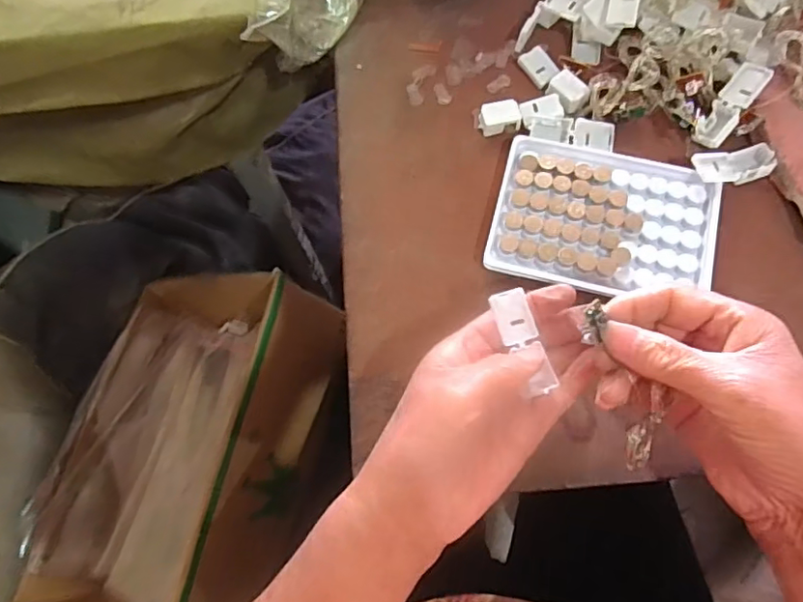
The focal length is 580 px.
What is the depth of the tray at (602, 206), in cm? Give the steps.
Edges: (495, 204), (715, 248)
Physical size ≈ 13.7 cm
Size in pixels = √((715 - 495)² + (248 - 204)²) = 224 px
Depth = focal length · physical size / size in pixels = 580 · 13.7 / 224 = 35.5 cm
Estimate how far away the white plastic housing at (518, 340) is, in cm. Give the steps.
Edges: (503, 291), (543, 396)
Physical size ≈ 5.7 cm
Size in pixels = √((543 - 503)² + (396 - 291)²) = 112 px
Depth = focal length · physical size / size in pixels = 580 · 5.7 / 112 = 29.5 cm
